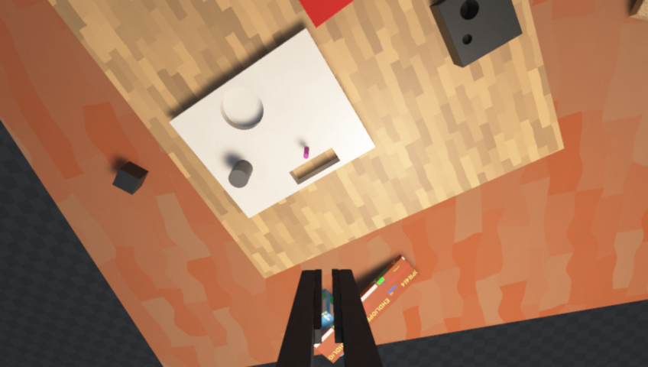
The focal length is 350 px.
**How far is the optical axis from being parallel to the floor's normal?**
26 degrees.

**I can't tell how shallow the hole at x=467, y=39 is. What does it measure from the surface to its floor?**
0.4 inches.

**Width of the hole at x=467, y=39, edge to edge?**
0.4 inches.

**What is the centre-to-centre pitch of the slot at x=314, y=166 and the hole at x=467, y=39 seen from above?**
7.5 inches.

